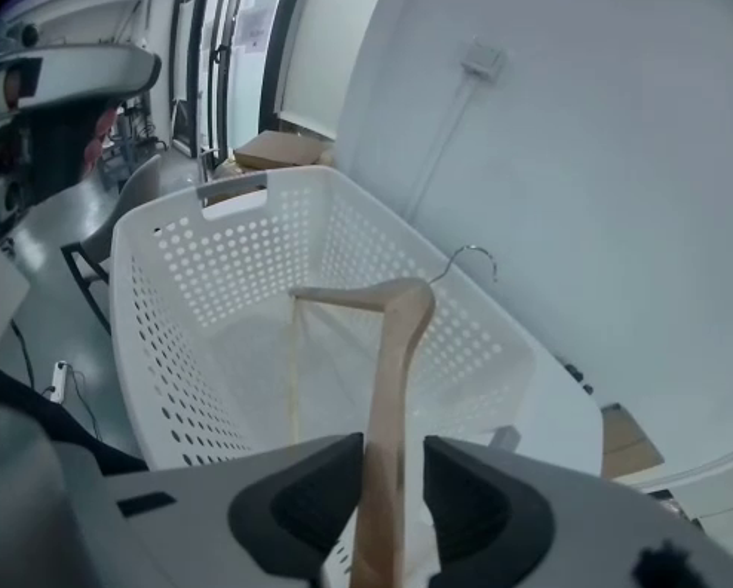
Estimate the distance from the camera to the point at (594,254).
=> Approx. 423 millimeters.
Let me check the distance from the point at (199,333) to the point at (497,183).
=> Approx. 745 millimeters.
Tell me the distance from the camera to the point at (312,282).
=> Approx. 411 millimeters.
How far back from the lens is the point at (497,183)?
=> Approx. 531 millimeters.
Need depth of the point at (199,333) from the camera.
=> Approx. 311 millimeters.
